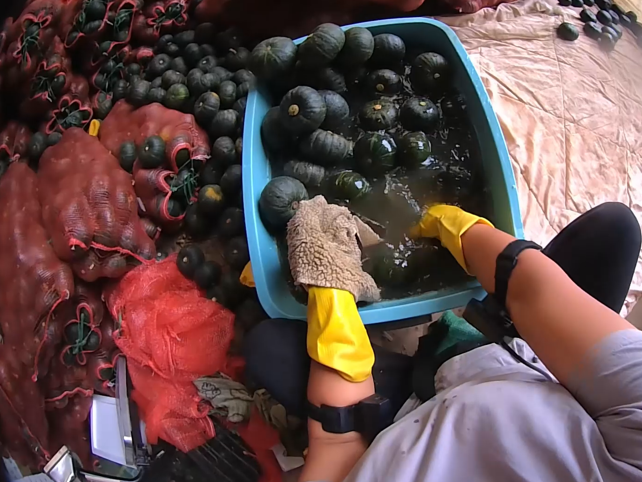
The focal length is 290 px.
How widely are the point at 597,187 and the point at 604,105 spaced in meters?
0.37

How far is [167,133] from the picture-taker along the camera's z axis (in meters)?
0.76

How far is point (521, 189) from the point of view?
2.078ft

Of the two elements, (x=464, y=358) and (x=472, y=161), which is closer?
(x=464, y=358)

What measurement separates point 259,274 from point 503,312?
0.37 meters

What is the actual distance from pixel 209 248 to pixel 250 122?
0.48 meters

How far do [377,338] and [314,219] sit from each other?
0.45 m

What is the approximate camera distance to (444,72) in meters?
0.47

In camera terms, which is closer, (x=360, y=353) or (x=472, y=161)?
(x=360, y=353)

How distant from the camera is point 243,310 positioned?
76.4cm

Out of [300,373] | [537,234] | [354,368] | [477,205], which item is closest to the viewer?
[354,368]

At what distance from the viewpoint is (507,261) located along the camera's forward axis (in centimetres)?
26.8

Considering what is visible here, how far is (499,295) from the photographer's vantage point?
0.908 feet

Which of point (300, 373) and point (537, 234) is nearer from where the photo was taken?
point (300, 373)

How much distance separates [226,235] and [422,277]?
22.98 inches

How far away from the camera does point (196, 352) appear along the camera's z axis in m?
0.69

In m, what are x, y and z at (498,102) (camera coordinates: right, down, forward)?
(0.502, -0.421, 0.656)

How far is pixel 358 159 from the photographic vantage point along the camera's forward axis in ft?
1.72

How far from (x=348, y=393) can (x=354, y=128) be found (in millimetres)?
473

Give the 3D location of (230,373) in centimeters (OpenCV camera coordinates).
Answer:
(-28.0, 37.7, 74.7)

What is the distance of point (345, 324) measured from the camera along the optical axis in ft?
1.09

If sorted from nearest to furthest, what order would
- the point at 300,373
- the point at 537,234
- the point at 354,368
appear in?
the point at 354,368 → the point at 300,373 → the point at 537,234

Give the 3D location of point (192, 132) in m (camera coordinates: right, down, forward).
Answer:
(-0.422, -0.332, 0.797)
